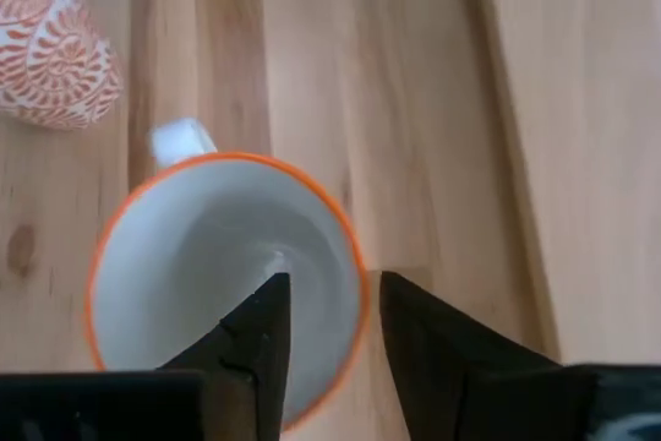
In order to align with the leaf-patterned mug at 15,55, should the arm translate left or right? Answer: Left, judging by the image.
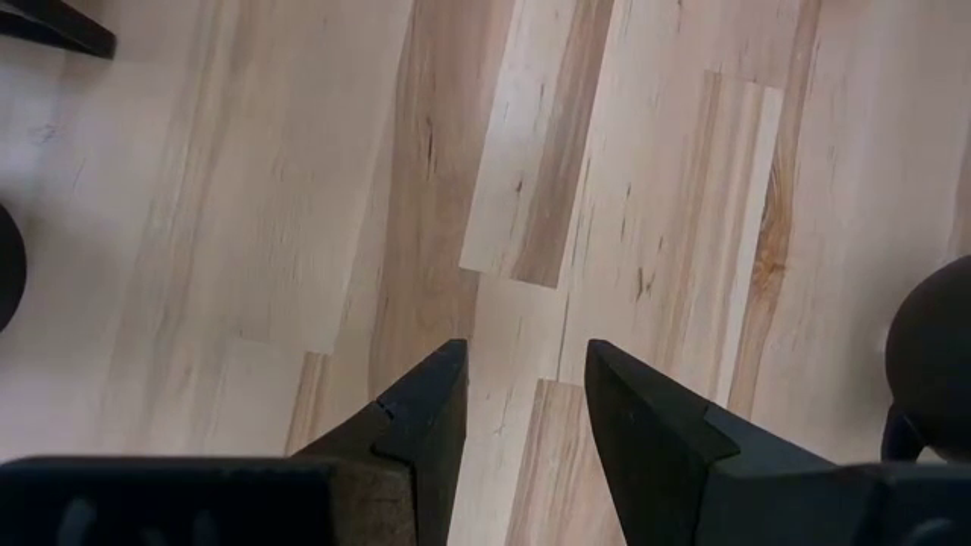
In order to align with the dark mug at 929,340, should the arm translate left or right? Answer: Right, judging by the image.
